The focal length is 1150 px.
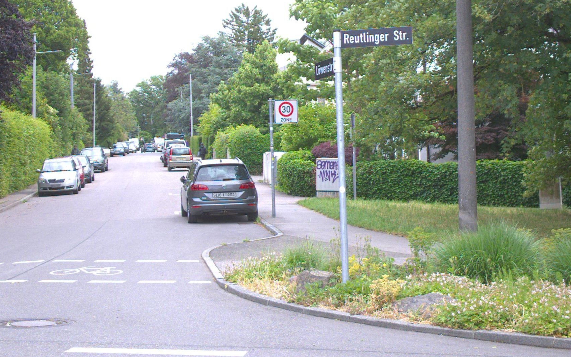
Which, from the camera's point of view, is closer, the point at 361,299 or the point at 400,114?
the point at 361,299

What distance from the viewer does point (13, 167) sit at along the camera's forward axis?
147ft

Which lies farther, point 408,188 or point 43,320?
point 408,188

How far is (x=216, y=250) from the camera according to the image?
2140 centimetres

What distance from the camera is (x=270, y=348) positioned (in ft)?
33.7

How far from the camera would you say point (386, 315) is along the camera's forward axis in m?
11.8

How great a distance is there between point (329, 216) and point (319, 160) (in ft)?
44.7

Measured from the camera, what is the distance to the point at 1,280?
55.1 feet

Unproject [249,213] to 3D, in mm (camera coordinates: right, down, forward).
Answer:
(-882, 840, 28400)

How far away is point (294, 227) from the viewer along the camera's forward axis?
2583 cm

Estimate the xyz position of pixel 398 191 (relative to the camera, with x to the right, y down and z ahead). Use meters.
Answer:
(3.74, 0.44, 38.22)

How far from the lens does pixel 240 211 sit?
28155 mm

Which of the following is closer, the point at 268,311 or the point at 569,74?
the point at 268,311

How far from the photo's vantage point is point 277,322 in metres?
11.9

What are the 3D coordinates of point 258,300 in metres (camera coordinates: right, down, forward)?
(-0.31, 1.42, 13.61)

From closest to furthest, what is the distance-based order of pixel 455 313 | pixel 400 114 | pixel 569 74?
pixel 455 313, pixel 569 74, pixel 400 114

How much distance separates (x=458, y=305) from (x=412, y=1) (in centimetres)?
1749

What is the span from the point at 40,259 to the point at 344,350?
11.4 metres

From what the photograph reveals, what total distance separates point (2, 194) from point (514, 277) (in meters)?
35.1

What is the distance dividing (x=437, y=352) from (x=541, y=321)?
1121 millimetres

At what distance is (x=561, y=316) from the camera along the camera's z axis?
10.4 meters

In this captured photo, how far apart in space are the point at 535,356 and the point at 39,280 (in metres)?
8.81

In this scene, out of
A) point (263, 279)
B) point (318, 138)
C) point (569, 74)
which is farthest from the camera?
point (318, 138)
